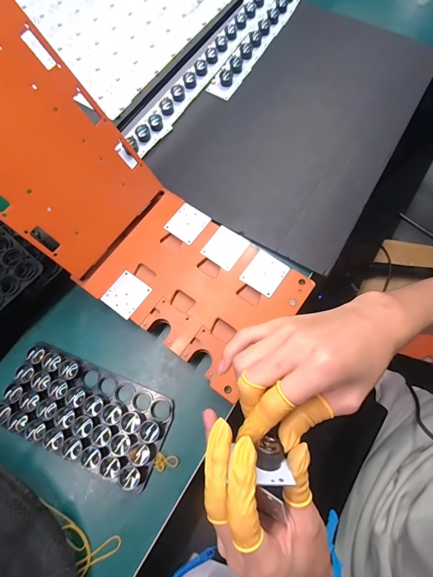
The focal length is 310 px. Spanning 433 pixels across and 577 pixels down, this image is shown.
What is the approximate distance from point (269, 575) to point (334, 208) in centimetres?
40.4

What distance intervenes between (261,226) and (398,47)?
385mm

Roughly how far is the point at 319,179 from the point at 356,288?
571 millimetres

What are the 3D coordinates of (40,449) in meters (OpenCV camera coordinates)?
(-0.193, 0.176, 0.336)

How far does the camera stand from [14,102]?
0.29 metres

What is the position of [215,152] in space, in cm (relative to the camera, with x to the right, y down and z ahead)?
(-0.1, -21.0, 47.2)

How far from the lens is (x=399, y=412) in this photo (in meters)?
0.48

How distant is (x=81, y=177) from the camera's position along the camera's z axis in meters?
0.34

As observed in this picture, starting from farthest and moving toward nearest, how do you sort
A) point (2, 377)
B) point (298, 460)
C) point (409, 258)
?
point (409, 258)
point (2, 377)
point (298, 460)

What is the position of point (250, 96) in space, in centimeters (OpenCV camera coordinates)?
(5.5, -31.0, 49.4)

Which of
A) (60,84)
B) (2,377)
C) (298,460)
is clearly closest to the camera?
(298,460)

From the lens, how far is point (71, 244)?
1.151ft

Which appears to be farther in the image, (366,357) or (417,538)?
(417,538)

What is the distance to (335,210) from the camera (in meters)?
0.43

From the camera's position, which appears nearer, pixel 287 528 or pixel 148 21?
pixel 287 528

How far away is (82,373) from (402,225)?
45.30 inches

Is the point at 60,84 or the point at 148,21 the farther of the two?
the point at 148,21

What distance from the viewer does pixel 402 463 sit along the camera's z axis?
1.348ft

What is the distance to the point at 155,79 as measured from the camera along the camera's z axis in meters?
0.50

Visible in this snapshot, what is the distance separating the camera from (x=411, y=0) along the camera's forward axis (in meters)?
0.59

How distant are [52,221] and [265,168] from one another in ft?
1.00

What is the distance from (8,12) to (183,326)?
336 millimetres

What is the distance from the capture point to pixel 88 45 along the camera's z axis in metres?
0.53
